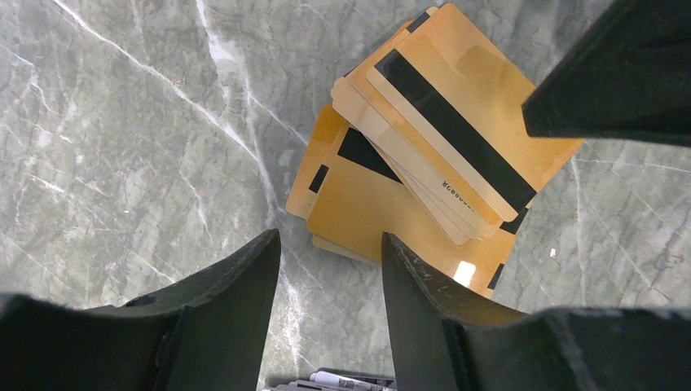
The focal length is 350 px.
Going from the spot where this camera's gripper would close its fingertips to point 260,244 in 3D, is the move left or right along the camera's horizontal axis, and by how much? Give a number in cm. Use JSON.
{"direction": "left", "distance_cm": 2.3}

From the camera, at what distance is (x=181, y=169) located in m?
0.168

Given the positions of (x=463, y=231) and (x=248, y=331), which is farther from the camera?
(x=463, y=231)

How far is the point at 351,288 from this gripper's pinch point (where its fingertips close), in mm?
38

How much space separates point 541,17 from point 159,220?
201mm

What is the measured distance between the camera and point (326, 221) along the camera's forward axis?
0.154 m

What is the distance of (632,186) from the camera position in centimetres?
16.4

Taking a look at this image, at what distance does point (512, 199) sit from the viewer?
0.145m

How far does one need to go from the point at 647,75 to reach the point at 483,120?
0.192 feet

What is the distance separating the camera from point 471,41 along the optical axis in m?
0.143

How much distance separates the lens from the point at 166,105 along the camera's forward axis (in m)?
0.163

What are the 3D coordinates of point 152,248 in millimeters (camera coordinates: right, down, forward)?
(-95, 25, 174)

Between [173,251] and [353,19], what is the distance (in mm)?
140

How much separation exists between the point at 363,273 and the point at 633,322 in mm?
144

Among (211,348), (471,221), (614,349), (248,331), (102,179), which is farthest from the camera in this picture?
(102,179)

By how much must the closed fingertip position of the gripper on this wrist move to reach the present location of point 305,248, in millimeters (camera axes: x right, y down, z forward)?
(-13, 7, 23)

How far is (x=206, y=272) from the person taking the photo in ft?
0.313

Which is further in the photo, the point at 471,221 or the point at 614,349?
the point at 471,221

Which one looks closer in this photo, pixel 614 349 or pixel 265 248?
pixel 614 349

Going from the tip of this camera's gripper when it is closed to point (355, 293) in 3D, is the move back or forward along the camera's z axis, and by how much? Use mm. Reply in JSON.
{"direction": "forward", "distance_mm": 25}

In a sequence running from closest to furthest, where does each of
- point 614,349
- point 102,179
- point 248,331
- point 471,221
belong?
point 614,349 → point 248,331 → point 471,221 → point 102,179

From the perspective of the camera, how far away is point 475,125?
0.471 ft

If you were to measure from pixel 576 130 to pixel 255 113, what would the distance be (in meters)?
0.127

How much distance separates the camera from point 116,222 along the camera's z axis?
0.172 m

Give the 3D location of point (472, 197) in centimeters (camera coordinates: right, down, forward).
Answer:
(5.2, 0.0, 14.4)

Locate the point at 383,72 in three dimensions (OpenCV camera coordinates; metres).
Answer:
(0.016, -0.051, 0.141)
